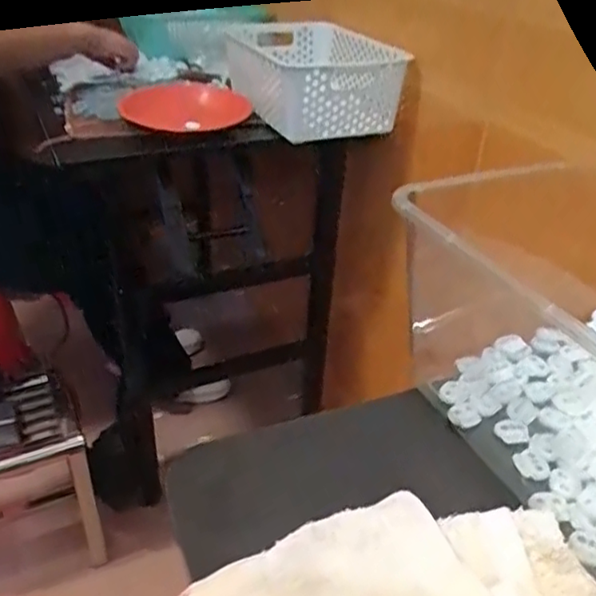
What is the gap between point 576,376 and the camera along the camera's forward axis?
18.31 inches

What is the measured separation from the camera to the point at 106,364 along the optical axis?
1.21 m

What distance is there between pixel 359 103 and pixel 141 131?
12.80 inches

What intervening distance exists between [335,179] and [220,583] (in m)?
0.85

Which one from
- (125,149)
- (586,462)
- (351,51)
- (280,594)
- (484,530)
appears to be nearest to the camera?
(280,594)

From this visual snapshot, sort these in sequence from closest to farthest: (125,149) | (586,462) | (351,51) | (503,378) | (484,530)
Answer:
(484,530), (586,462), (503,378), (125,149), (351,51)

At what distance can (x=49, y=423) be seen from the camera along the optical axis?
104.8 cm

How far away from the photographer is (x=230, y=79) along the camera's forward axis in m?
1.22

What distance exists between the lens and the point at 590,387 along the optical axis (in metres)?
0.45

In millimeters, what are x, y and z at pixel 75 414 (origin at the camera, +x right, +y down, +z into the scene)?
(-430, 225, 1223)

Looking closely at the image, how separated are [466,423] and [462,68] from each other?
25.51 inches

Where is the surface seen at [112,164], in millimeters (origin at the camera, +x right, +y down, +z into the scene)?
(-243, -175, 827)

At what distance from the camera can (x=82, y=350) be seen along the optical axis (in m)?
1.19

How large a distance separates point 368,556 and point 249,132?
0.73 metres

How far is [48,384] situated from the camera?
1169mm

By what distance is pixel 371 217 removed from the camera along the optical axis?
1132mm

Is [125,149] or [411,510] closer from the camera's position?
[411,510]

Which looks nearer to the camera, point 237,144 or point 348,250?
point 237,144

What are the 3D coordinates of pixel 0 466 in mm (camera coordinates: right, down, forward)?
(-457, 259, 971)

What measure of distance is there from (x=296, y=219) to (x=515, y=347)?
0.71 meters

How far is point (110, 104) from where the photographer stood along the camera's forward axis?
120.1 centimetres

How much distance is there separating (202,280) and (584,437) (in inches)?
36.61

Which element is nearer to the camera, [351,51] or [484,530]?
[484,530]
